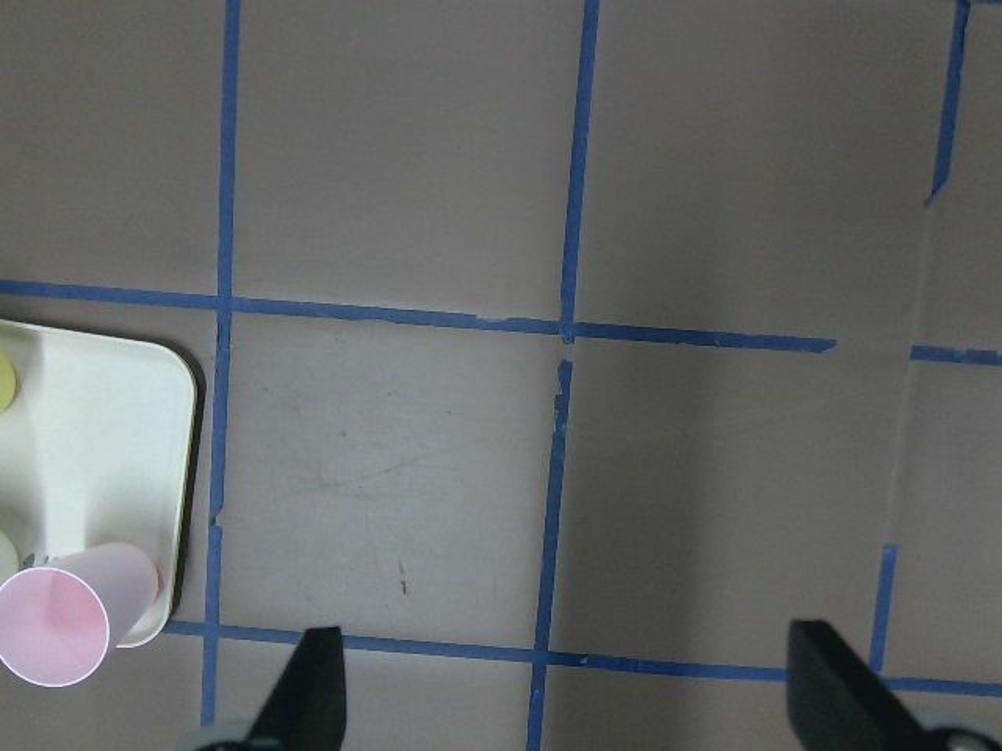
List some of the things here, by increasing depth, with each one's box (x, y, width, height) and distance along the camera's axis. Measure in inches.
- pink plastic cup: [0, 543, 158, 144], 18.4 in
- yellow round object: [0, 352, 17, 59], 19.9 in
- white tray: [0, 321, 197, 327], 20.4 in

